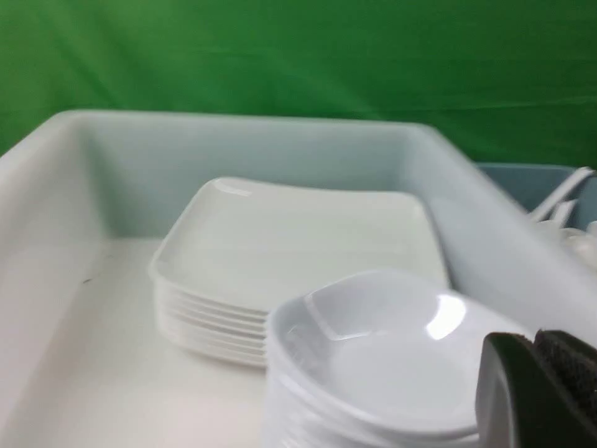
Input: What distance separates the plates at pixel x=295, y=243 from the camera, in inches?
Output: 20.4 in.
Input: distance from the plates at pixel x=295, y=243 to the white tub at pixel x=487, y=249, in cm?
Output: Roughly 17.4 cm.
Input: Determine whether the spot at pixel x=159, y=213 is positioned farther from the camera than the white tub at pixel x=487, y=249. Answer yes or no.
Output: Yes
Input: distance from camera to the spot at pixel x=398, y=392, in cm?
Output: Close to 28.5 cm.
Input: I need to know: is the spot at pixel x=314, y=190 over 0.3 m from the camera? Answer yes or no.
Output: Yes
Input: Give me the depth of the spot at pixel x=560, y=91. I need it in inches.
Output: Approximately 25.6 in.
